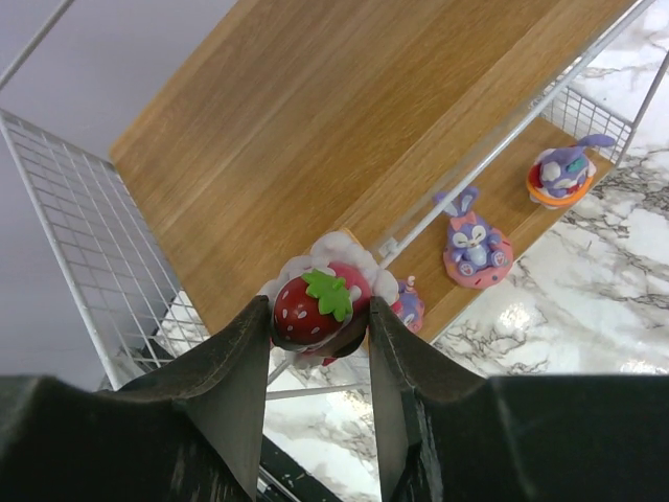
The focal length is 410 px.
Report the point-to-point distance between the point at 335,72 and the point at 306,20. (in centimetres) Answer in a sentence. Answer: It comes to 4.5 cm.
Report the point-to-point distance between the point at 184,146 and the point at 527,59. (in centimetres) Answer in a sentence. Answer: It comes to 19.2 cm.
Report the point-to-point distance between the point at 237,157 and the point at 328,299. (in centimetres) Answer in a sentence. Answer: It comes to 13.4 cm.
Looking at this photo, what's the depth of the point at 335,72, in centimetres? Tell me briefly. Answer: About 21.7 cm.
